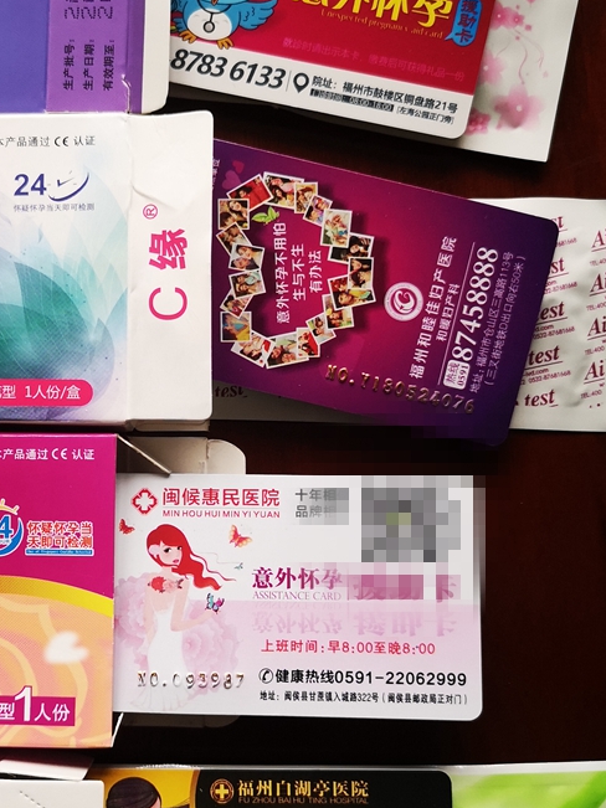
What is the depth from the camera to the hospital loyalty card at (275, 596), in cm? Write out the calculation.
Edge pixels: (115, 594), (479, 598)
True size across the line of sight ~ 8.2 cm
Size in pixels = sqrt((479 - 115)**2 + (598 - 594)**2) = 364 px
Focal length ~ 1030 px
Depth = focal length * true size / size in pixels = 1030 * 8.2 / 364 = 23.2 cm
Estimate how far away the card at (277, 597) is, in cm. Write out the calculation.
Edge pixels: (114, 594), (480, 597)
True size across the line of sight ~ 8.3 cm
Size in pixels = sqrt((480 - 114)**2 + (597 - 594)**2) = 366 px
Depth = focal length * true size / size in pixels = 1030 * 8.3 / 366 = 23.4 cm
